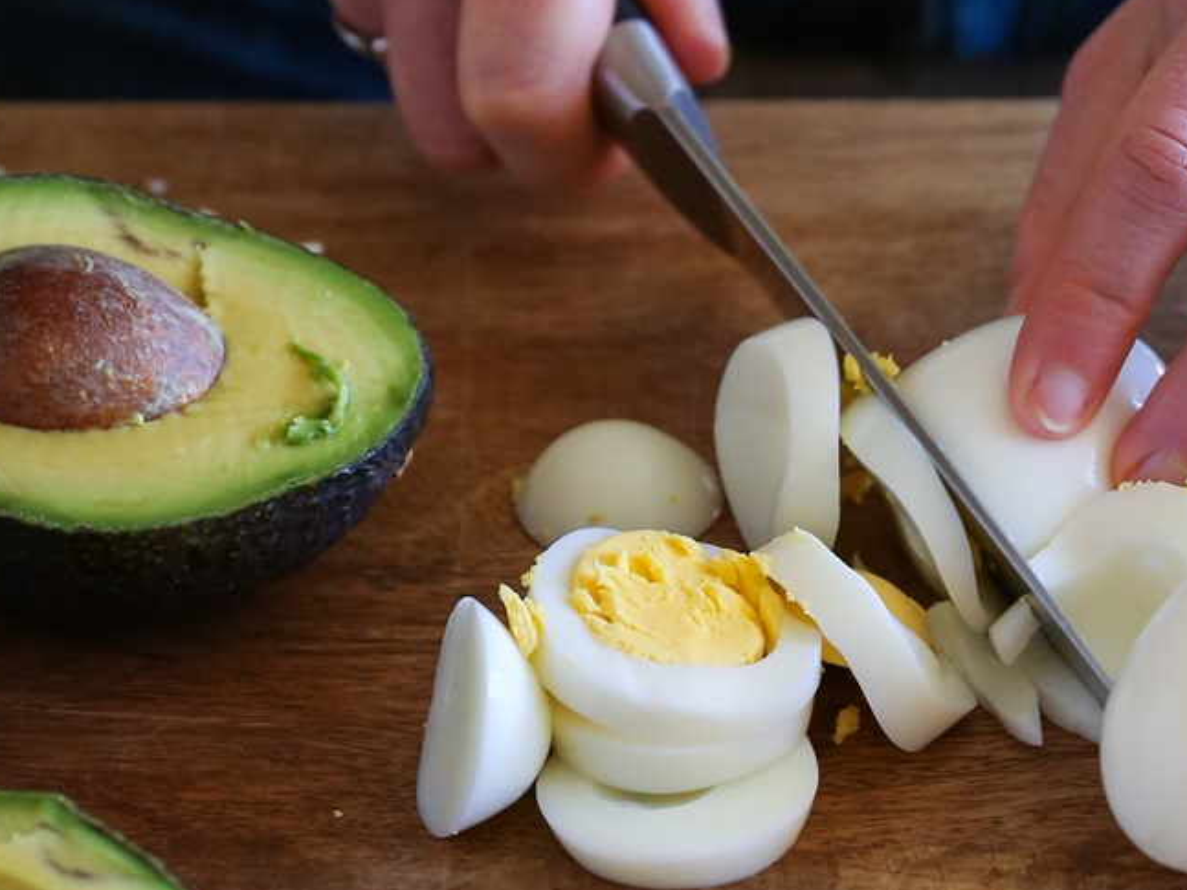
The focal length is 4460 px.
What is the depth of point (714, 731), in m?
0.562
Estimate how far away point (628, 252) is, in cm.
68.2
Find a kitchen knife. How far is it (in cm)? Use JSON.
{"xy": [758, 244], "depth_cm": 64.2}
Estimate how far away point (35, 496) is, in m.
0.576
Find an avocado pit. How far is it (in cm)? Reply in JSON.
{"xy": [72, 340], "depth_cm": 58.7}
